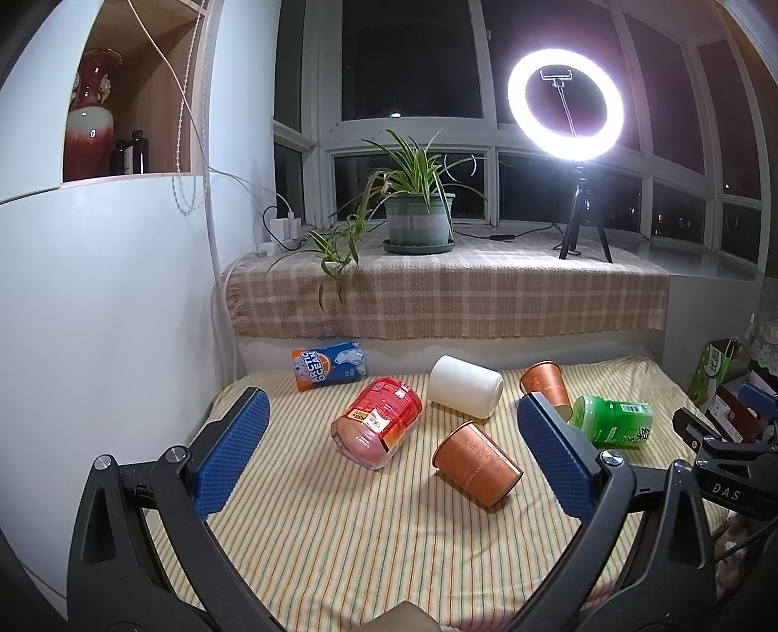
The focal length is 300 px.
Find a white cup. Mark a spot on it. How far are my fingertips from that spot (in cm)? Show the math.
Where the fingertips would meet: at (390, 386), depth ≈ 13.1 cm
White cup: at (466, 391), depth ≈ 38.1 cm
Ahead = object depth − fingertip depth = 38.1 − 13.1 = 25.0 cm
Right of the fingertips ≈ 10.1 cm
Down from the fingertips ≈ 7.7 cm
Total distance = √(ahead² + right² + down²) = √(25.0² + 10.1² + 7.7²) = 28.0 cm
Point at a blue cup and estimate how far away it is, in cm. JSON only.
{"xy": [328, 365], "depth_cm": 46.8}
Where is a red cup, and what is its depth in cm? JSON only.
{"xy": [378, 421], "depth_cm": 30.4}
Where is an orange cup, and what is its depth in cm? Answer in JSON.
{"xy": [476, 461], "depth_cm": 25.9}
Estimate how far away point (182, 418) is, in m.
0.38
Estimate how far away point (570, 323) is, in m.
0.48
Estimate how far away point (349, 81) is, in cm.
96.7
